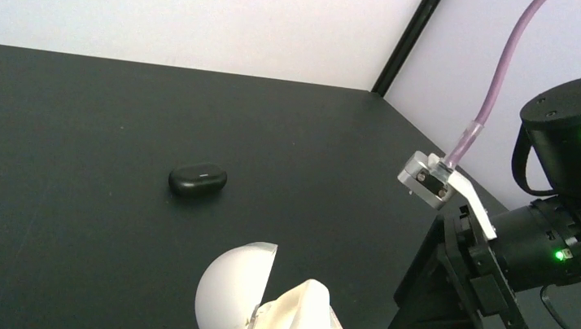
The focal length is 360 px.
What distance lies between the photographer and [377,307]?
14.41 inches

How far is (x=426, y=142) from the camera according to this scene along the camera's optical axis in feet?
2.556

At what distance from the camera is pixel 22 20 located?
19.39 inches

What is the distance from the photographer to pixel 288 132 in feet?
1.915

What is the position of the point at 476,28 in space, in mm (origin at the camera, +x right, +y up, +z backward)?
(397, 289, -739)

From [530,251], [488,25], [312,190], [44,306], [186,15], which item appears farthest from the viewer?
[488,25]

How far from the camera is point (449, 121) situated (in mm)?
793

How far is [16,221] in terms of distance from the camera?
11.69 inches

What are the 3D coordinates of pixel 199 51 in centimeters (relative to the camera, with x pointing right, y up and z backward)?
(-16.5, 20.6, -64.7)

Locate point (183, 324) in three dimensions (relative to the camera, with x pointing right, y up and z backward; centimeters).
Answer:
(-8.4, -12.6, -28.1)

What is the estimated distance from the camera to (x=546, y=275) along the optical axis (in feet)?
0.697

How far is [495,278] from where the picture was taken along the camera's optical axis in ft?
0.683

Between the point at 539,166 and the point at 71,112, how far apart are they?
2.487 ft

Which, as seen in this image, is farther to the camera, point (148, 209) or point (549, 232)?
point (148, 209)

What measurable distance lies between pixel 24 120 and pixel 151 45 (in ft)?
0.873

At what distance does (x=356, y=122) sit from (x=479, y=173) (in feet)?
0.940

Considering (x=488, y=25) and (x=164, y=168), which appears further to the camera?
(x=488, y=25)

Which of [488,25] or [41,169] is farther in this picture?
[488,25]

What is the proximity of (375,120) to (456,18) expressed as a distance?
11.64 inches

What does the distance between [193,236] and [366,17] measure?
64.2cm

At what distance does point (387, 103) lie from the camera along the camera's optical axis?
880mm

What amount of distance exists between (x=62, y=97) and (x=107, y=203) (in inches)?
7.42

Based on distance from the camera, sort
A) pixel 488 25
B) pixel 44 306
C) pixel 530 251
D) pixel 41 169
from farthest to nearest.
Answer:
pixel 488 25, pixel 41 169, pixel 44 306, pixel 530 251
